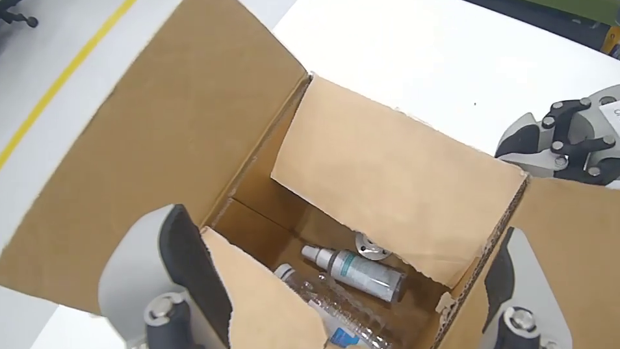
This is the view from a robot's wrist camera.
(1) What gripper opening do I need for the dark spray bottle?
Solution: Roughly 4.1cm
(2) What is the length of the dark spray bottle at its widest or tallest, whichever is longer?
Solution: Roughly 14.1cm
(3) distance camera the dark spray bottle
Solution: Roughly 38.0cm
